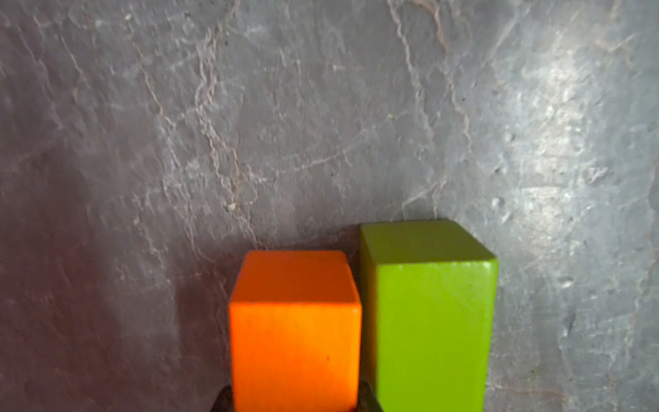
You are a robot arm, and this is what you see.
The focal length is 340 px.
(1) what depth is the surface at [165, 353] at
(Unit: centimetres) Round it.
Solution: Close to 12 cm.
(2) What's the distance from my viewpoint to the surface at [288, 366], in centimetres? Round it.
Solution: Roughly 8 cm.
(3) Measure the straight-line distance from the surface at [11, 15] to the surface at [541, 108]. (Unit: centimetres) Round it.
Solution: ~16 cm
